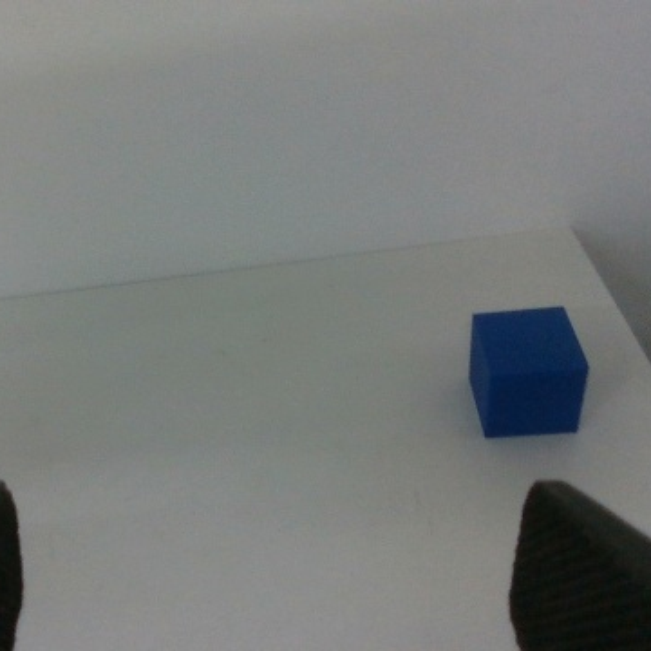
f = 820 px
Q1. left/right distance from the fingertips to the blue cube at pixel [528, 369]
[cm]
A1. right by 15.5cm

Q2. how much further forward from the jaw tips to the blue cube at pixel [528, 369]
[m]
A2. 0.303m

